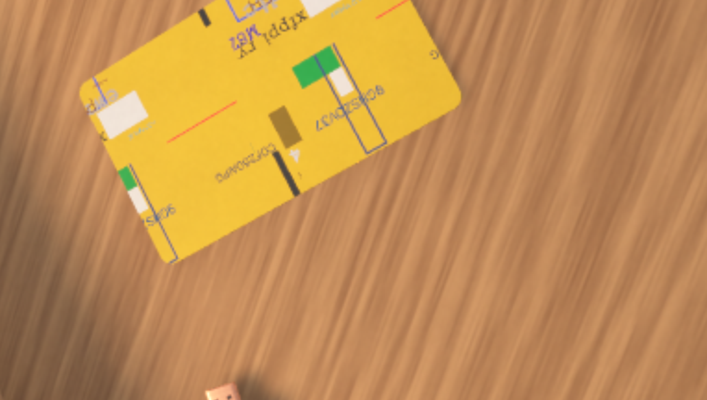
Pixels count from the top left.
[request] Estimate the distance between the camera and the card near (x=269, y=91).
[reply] 0.274 m
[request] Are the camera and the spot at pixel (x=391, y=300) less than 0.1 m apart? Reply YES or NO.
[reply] NO
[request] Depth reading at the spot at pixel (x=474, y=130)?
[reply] 0.267 m
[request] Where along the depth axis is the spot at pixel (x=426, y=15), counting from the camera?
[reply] 0.269 m
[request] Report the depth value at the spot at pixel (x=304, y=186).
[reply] 0.273 m
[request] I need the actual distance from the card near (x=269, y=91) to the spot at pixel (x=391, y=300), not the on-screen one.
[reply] 0.060 m
